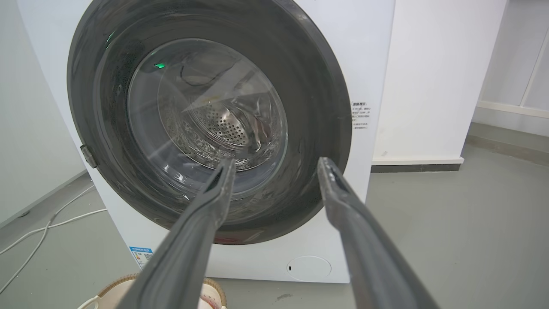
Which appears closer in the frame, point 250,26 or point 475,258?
point 250,26

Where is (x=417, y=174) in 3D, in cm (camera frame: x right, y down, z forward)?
(70.7, 10.6, 102.3)

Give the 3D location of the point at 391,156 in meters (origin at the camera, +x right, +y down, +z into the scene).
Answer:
(0.570, 0.016, 1.008)

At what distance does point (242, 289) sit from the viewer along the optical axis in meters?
0.607

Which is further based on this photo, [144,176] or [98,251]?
[98,251]

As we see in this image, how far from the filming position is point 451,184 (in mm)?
936

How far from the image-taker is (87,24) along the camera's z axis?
0.303m

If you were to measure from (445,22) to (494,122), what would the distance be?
0.779 meters

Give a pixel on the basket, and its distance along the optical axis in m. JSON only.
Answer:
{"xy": [110, 289], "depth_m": 0.469}

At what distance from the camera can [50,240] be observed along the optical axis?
0.825 meters

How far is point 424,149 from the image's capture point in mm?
978

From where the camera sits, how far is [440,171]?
1022mm

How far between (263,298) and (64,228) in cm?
93.9

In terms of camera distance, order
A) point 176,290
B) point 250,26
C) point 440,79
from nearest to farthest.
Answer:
1. point 176,290
2. point 250,26
3. point 440,79

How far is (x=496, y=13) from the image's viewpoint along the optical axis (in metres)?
0.707

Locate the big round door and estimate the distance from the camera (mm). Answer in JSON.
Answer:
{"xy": [206, 124], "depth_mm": 448}

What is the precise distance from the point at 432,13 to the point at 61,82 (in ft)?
3.580

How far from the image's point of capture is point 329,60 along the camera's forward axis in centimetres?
27.7

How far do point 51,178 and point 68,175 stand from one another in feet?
0.289
